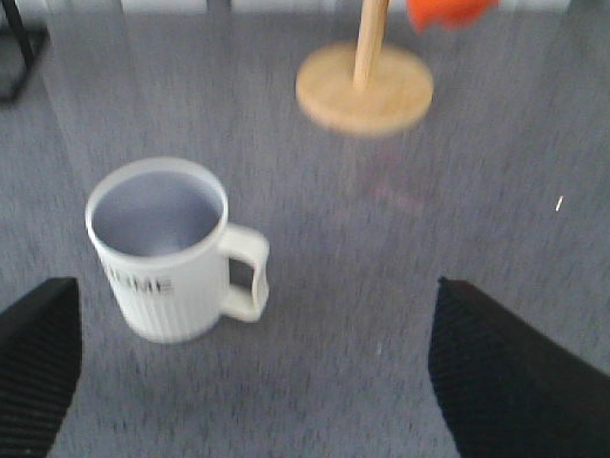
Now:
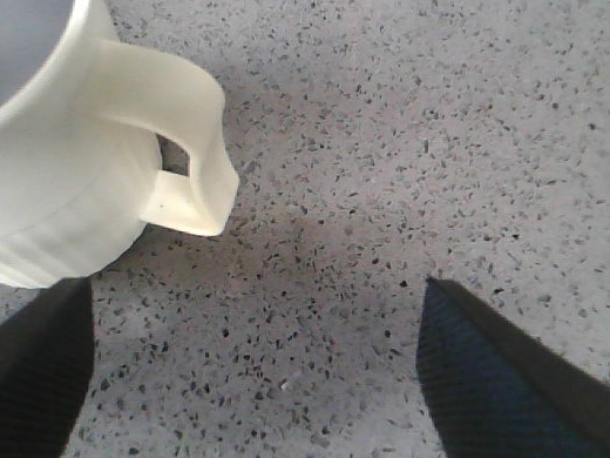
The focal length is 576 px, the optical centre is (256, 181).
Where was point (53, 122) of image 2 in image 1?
[210, 253]
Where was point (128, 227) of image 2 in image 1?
[216, 312]
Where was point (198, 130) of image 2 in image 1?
[260, 260]
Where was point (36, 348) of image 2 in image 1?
on the gripper
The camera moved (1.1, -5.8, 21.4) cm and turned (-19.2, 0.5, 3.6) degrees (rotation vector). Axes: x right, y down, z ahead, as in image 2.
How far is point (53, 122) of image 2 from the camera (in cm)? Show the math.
In image 1: (210, 253)
Lens distortion: small
Without the rotation = (210, 253) rotated by (19.2, -0.5, -3.6) degrees = (203, 61)
Disparity in x = 203 - 53 = 150 px
Pixels from centre = 203 - 256 = -53 px
Depth = (focal length * move right - pixels from centre * move ahead) / disparity = (576 * 1.1 - (-53) * 21.4) / 150 = (633.6 - (-1134.2)) / 150 = 1767.8 / 150 = 11.8 cm
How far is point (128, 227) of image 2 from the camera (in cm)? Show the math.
In image 1: (216, 312)
Lens distortion: small
Without the rotation = (216, 312) rotated by (19.2, -0.5, -3.6) degrees = (214, 119)
Disparity in y = 119 - 227 = -108 px
Pixels from centre = 119 - 181 = -62 px
Depth = (focal length * move down - pixels from centre * move ahead) / disparity = (576 * (-5.8) - (-62) * 21.4) / (-108) = (-3340.8 - (-1326.8)) / (-108) = -2014 / (-108) = 18.6 cm
